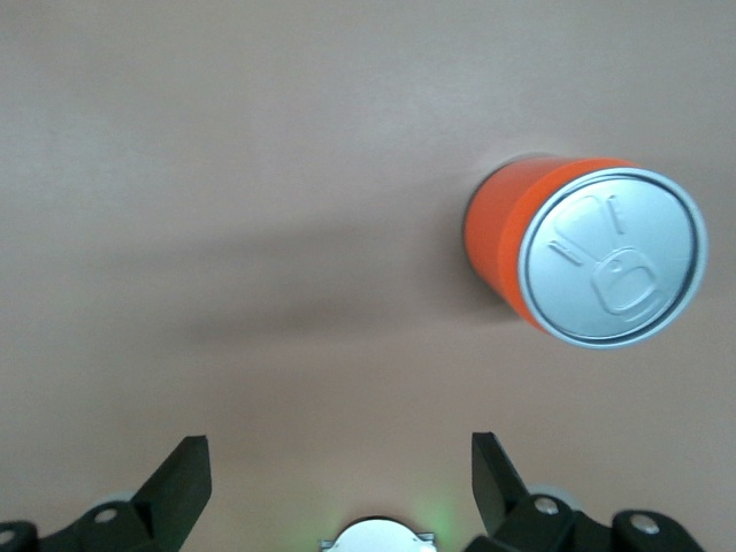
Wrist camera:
| the grey lid est. width (millimeters) | 163 |
